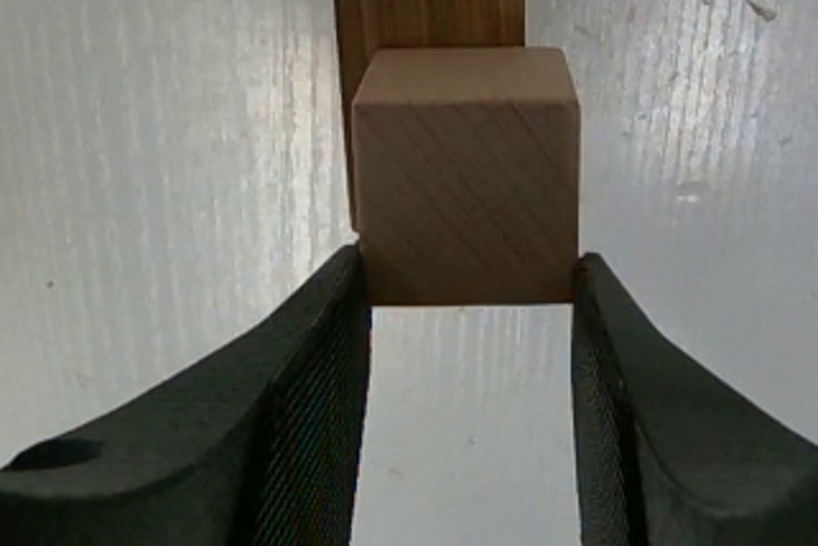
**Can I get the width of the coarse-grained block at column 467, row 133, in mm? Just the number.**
30

